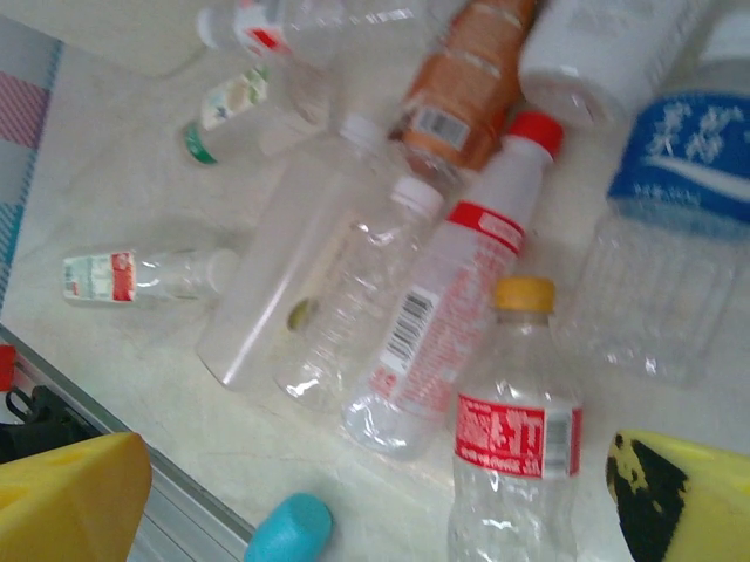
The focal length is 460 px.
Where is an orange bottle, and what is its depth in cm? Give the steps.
Position in the image: (464, 88)
Opposite edges: (430, 55), (519, 97)
Size in pixels = sqrt((519 - 430)^2 + (97 - 55)^2) = 98 px
True size ≈ 5.5 cm
Depth = focal length * true size / size in pixels = 460 * 5.5 / 98 = 25.8 cm
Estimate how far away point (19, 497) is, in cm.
6.7
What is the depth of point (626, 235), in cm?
24.0
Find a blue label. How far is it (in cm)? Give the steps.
Position in the image: (686, 158)
Opposite edges: (679, 205), (699, 92)
Size in pixels = sqrt((699 - 679)^2 + (205 - 92)^2) = 115 px
True size ≈ 4.6 cm
Depth = focal length * true size / size in pixels = 460 * 4.6 / 115 = 18.4 cm
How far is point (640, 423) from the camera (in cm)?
23.6
